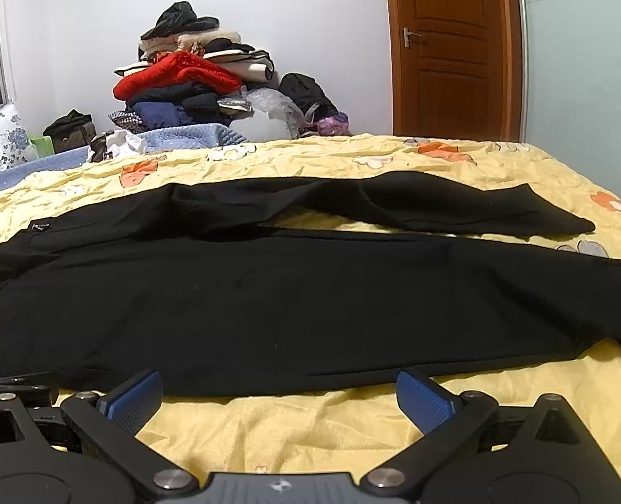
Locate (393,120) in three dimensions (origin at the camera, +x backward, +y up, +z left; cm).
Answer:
(-235.1, 91.1, -57.7)

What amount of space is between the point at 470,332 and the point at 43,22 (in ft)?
11.072

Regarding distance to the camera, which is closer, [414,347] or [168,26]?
[414,347]

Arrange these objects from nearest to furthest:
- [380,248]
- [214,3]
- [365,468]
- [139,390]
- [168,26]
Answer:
[139,390] < [365,468] < [380,248] < [168,26] < [214,3]

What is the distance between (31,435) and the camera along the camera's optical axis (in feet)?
0.170

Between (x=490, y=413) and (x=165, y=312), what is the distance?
0.711 feet

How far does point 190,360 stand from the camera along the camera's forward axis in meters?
0.196

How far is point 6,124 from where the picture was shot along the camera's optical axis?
156.1cm

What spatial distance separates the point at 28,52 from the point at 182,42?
1496 millimetres

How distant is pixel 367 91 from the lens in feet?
7.464

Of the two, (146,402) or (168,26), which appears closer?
(146,402)

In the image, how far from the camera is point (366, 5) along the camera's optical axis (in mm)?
2001

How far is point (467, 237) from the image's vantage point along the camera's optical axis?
0.306m

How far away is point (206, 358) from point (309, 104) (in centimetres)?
209.0

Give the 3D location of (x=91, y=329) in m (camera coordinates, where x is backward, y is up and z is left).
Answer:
(-0.218, -0.052, 0.154)

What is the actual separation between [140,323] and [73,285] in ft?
0.345

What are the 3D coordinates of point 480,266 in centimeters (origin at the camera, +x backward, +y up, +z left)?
(-25.5, -0.8, -12.9)

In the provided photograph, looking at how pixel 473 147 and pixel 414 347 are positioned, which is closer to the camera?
pixel 414 347

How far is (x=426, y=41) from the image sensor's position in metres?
2.044

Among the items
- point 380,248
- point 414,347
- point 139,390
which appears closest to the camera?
point 139,390

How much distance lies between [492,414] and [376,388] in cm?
11.6

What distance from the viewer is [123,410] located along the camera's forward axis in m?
0.083

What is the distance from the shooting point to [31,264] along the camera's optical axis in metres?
0.312
